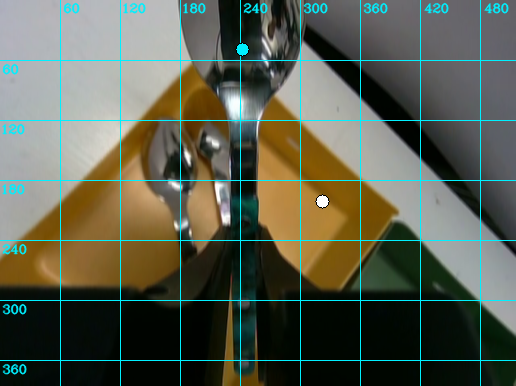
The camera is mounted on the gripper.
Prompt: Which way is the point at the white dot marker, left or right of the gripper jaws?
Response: right

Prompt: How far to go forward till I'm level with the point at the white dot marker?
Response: around 10.2 cm

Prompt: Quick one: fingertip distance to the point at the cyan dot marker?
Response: around 8.0 cm

